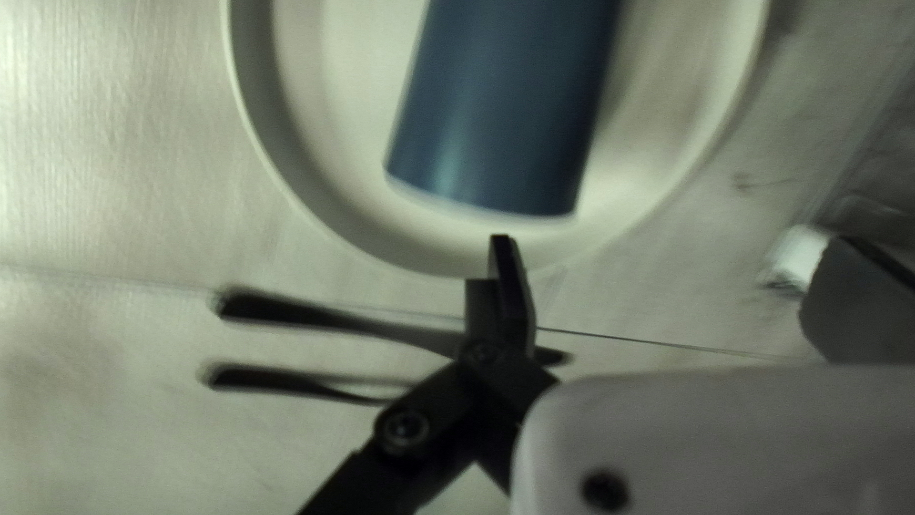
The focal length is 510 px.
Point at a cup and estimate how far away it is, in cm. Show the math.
Location: (500, 107)
Endpoints: (411, 72), (597, 114)
Apparent size = sqrt((597 - 411)^2 + (114 - 72)^2) = 191 px
True size ≈ 8.3 cm
Depth = focal length * true size / apparent size = 510 * 8.3 / 191 = 22.2 cm
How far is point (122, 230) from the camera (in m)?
0.25
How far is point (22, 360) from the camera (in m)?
0.27
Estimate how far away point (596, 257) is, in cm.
33.8
